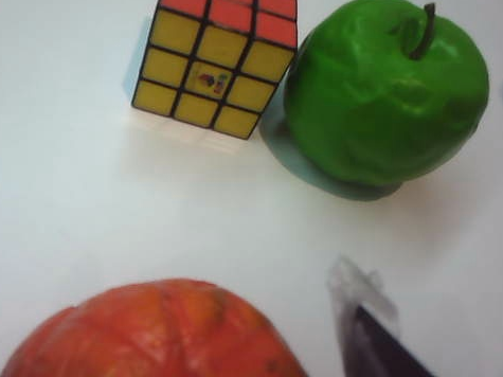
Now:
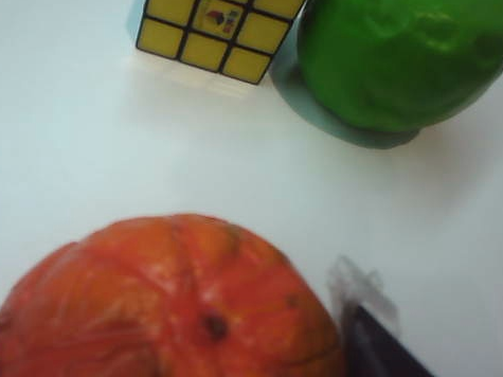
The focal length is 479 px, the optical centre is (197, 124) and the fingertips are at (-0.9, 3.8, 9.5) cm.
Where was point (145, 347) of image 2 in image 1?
out of view
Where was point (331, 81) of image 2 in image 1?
[316, 138]
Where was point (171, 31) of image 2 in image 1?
[164, 91]
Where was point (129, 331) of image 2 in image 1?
out of view
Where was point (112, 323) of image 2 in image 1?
out of view
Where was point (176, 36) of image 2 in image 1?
[169, 96]
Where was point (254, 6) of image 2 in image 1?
[242, 71]
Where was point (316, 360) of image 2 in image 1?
out of view
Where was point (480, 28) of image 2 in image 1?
[450, 93]
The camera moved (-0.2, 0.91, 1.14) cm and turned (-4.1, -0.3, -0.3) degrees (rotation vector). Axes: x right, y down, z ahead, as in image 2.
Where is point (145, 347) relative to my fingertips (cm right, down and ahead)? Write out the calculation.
In image 1: out of view, so can't triangulate
Depth ≈ 8.3 cm
Right of the camera = (x - centre x) * depth / focal length = (145 - 197) * 8.3 / 479 = -0.9 cm
Down from the camera = (y - centre y) * depth / focal length = (347 - 124) * 8.3 / 479 = 3.9 cm
From the fingertips = (right, down, depth) - fingertips = (-0.9, 3.9, 8.3) - (-0.9, 3.8, 9.5) = (0.0, 0.1, -1.2) cm
Would the fingertips close on that exact spot? yes
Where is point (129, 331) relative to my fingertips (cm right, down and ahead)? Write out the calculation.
In image 1: out of view, so can't triangulate
Depth ≈ 8.5 cm
Right of the camera = (x - centre x) * depth / focal length = (129 - 197) * 8.5 / 479 = -1.2 cm
Down from the camera = (y - centre y) * depth / focal length = (331 - 124) * 8.5 / 479 = 3.7 cm
From the fingertips = (right, down, depth) - fingertips = (-1.2, 3.7, 8.5) - (-0.9, 3.8, 9.5) = (-0.3, -0.1, -1.0) cm
Would the fingertips close on that exact spot? yes
